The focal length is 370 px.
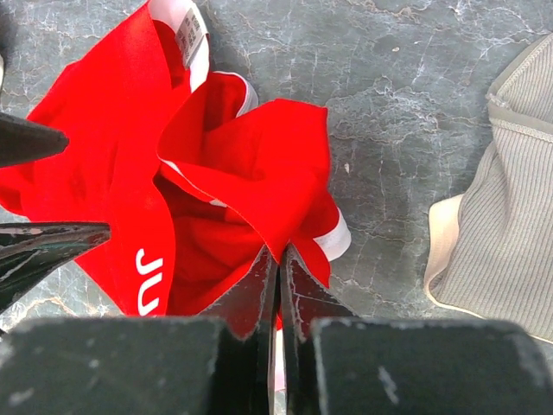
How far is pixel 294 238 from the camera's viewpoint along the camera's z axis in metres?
0.152

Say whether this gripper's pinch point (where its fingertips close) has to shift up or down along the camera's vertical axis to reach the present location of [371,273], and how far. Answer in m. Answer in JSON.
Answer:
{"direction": "down", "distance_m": 0.022}

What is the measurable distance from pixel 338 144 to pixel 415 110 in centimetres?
4.8

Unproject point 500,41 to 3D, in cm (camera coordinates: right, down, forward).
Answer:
(12.3, -9.1, 20.1)

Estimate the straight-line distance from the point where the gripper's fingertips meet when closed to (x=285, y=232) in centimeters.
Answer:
2.1

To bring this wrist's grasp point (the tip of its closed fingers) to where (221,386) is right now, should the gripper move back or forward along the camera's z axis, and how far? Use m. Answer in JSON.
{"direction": "back", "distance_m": 0.112}

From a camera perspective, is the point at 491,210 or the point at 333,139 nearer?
the point at 491,210

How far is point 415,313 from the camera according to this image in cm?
21.2

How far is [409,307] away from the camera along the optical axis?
21.2 cm

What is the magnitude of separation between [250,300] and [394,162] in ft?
0.515

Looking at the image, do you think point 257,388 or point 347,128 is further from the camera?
point 347,128

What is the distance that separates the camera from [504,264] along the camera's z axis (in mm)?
159

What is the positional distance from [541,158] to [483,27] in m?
0.091

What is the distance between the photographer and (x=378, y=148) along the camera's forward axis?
220 millimetres

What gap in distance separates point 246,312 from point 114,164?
19.1 centimetres

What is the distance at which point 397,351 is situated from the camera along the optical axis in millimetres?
32

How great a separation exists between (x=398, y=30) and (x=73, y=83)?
0.702 ft

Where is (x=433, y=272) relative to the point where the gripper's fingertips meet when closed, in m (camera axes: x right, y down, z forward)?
(0.077, 0.015, 0.035)

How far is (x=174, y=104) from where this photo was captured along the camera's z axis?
23.3cm

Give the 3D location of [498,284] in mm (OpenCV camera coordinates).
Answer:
(95, 33, 158)

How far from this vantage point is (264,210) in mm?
133

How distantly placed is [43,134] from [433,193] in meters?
0.210

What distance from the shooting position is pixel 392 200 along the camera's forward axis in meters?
0.217

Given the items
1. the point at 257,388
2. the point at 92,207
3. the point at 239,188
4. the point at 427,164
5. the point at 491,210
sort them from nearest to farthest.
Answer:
the point at 257,388
the point at 239,188
the point at 491,210
the point at 427,164
the point at 92,207

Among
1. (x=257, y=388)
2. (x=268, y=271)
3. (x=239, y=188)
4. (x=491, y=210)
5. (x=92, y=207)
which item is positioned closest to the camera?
(x=257, y=388)

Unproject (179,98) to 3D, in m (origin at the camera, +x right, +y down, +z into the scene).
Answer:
(-0.060, -0.067, 0.233)
